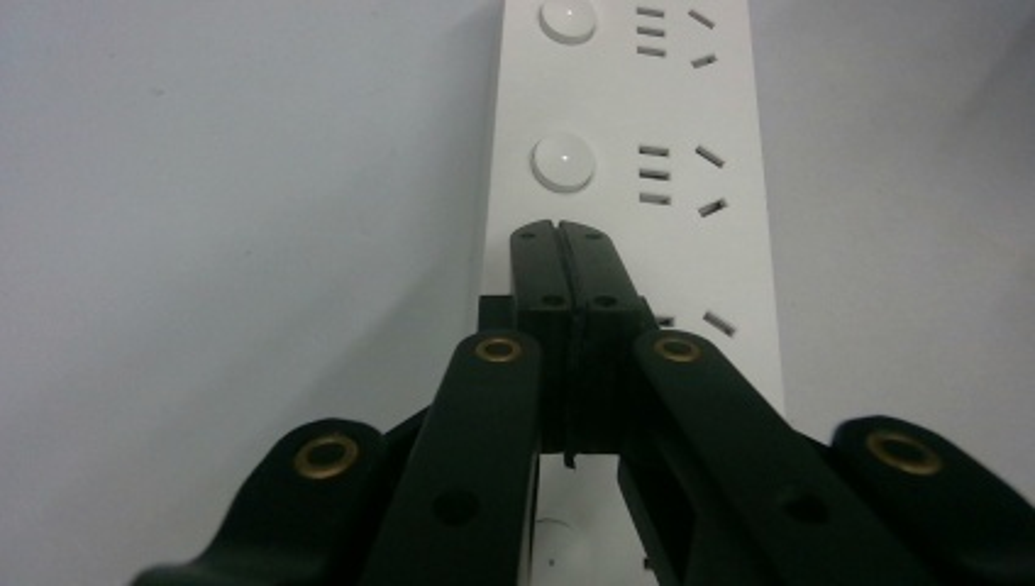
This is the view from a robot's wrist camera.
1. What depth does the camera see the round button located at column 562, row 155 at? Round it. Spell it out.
Twelve centimetres
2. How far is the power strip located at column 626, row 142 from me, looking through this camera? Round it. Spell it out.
Thirteen centimetres
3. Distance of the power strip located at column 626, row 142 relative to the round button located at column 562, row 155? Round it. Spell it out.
Two centimetres
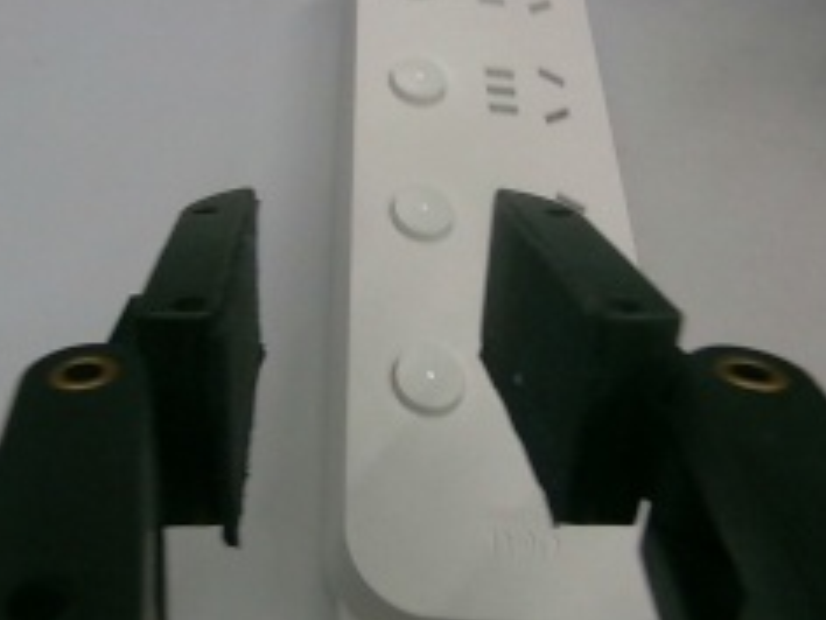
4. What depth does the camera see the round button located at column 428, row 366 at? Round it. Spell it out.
Sixteen centimetres
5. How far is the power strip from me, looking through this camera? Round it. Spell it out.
Twenty centimetres
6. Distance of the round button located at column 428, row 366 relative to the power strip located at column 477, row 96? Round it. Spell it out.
Eight centimetres
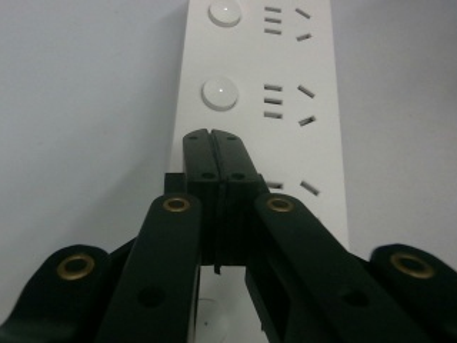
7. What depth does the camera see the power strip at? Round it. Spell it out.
Thirteen centimetres
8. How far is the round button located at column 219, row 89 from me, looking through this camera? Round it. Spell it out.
Thirteen centimetres
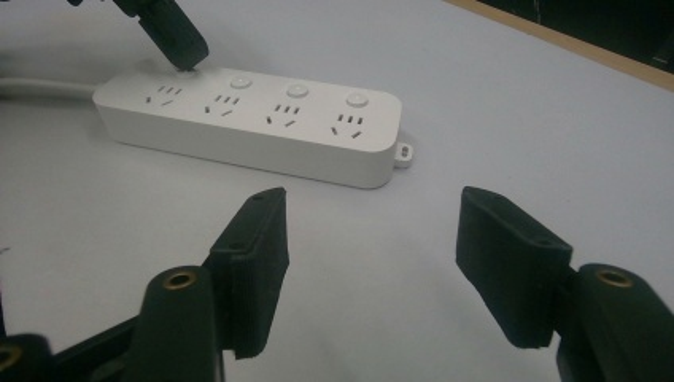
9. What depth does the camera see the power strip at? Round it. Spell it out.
Twenty-one centimetres
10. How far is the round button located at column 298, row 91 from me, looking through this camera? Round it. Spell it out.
Twenty-three centimetres
